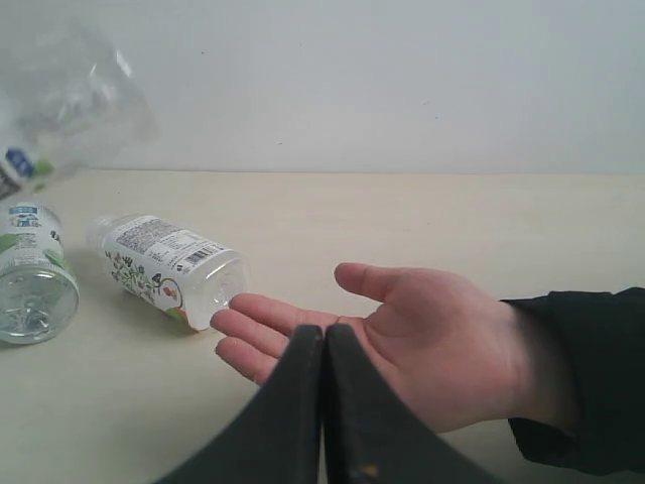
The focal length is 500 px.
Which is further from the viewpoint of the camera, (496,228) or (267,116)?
(267,116)

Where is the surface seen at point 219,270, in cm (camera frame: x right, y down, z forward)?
(-7.7, 3.7, 37.3)

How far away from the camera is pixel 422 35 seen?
22.78 inches

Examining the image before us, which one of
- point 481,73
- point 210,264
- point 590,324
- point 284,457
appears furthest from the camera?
point 481,73

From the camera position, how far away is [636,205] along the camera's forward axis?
0.58 m

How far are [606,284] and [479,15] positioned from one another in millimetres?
318

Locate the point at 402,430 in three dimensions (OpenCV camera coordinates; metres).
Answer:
(0.012, 0.031, 0.074)

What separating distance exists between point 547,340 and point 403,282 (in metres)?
0.07

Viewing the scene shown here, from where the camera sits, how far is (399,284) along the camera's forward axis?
0.26m

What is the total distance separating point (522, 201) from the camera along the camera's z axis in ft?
1.99

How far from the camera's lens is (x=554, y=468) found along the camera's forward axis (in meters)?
0.30

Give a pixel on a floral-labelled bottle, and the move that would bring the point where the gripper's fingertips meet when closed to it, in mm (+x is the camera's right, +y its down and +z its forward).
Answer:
[166, 266], offset (-119, 0, 259)

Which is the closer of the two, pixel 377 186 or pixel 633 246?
pixel 633 246

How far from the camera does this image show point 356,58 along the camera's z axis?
0.60 meters

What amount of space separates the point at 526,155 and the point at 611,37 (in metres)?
0.16

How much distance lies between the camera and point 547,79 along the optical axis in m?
0.59

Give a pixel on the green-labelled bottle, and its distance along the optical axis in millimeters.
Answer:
(30, 283), 385 millimeters

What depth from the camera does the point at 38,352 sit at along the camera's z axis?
40.8 centimetres

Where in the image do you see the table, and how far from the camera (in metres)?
(504, 223), 0.559 metres

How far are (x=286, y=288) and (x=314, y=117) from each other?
27.0 cm
